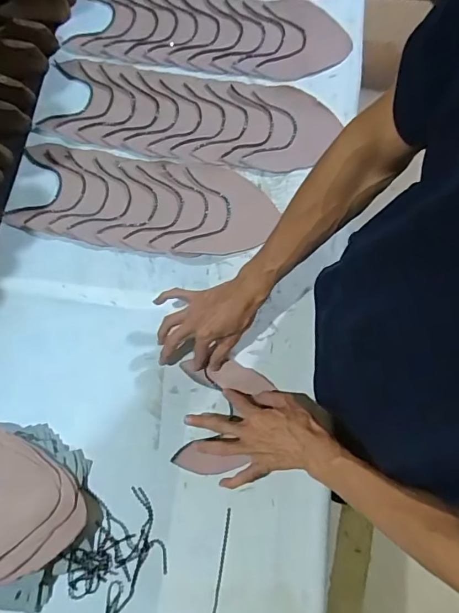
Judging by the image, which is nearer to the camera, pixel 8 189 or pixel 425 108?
pixel 425 108

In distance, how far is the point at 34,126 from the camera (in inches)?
30.27

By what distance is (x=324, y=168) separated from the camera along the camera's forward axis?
45.9cm

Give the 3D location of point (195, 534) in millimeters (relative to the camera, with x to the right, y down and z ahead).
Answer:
(-48, 320, 609)

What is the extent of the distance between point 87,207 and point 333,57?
51.8 centimetres

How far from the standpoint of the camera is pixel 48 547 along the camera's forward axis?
0.574 meters

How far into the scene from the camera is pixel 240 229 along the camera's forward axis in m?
0.712

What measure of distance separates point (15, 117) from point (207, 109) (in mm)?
333

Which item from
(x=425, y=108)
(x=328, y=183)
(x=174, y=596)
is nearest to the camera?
(x=425, y=108)

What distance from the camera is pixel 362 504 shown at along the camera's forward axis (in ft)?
1.464

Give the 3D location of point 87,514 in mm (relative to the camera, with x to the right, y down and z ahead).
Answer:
(-201, 294, 614)

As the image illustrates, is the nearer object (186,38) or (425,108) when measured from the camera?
(425,108)

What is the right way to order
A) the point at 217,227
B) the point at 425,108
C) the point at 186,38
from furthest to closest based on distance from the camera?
the point at 186,38, the point at 217,227, the point at 425,108

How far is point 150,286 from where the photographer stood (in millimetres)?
696

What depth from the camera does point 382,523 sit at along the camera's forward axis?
424 millimetres

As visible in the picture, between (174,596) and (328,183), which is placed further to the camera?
(174,596)

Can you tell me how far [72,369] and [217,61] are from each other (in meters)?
0.596

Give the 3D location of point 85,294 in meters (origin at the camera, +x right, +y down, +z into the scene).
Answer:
(-0.232, -0.019, 0.702)

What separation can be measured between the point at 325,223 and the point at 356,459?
0.852ft

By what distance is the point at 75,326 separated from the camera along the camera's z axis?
2.281ft

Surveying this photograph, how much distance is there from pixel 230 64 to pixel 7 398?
0.683 meters

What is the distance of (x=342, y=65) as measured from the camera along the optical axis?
2.580ft

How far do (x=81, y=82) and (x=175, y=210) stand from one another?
0.320 meters
